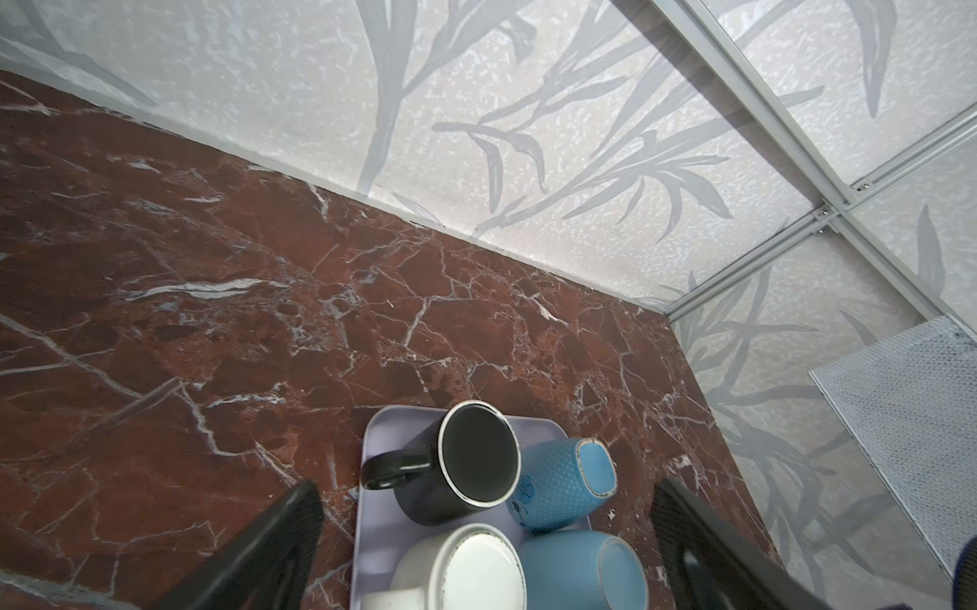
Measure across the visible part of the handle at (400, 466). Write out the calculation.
True size ≈ 5.7 cm
Opposite edges: (360, 476), (432, 460)
Size in pixels = √((432 - 360)² + (476 - 460)²) = 74 px
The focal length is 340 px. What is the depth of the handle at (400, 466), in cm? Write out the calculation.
Depth = focal length × true size / size in pixels = 340 × 5.7 / 74 = 26.2 cm
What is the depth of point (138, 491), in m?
0.24
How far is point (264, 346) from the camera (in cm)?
32.8
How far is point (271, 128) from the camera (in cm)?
44.6
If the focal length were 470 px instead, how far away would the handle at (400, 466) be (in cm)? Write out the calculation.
Depth = focal length × true size / size in pixels = 470 × 5.7 / 74 = 36.2 cm
